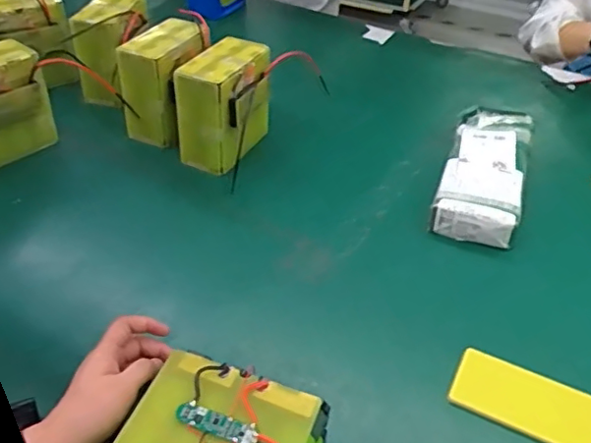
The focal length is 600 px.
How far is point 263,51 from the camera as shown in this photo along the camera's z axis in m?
0.83

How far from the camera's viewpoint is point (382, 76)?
117.9cm

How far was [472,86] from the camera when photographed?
3.457 ft

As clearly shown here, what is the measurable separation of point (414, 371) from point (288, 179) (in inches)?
12.51

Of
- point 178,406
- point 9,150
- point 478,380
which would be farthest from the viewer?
point 9,150

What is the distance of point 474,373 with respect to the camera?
589 millimetres

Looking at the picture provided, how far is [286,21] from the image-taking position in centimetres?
128.7

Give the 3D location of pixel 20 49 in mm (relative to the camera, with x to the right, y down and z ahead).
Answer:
(-363, -227, 771)

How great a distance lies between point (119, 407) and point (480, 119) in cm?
66.7

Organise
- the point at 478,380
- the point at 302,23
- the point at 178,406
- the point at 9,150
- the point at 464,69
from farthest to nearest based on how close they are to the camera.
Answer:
the point at 302,23, the point at 464,69, the point at 9,150, the point at 478,380, the point at 178,406

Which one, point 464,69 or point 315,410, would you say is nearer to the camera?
point 315,410

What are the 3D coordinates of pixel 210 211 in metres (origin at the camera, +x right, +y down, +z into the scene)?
(-0.114, -0.013, 0.797)

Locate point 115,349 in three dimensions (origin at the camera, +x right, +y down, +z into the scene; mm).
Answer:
(-156, 110, 509)

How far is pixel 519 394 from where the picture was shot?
57.0 cm

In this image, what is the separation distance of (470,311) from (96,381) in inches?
16.78

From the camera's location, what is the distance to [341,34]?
127.4 centimetres

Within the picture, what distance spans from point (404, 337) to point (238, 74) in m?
0.39

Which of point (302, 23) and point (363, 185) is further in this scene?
point (302, 23)

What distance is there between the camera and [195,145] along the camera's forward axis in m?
0.80

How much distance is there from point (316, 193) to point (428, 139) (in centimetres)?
21.7

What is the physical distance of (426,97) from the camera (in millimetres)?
1042

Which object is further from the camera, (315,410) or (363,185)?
(363,185)

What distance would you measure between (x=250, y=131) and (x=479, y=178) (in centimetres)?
32.1
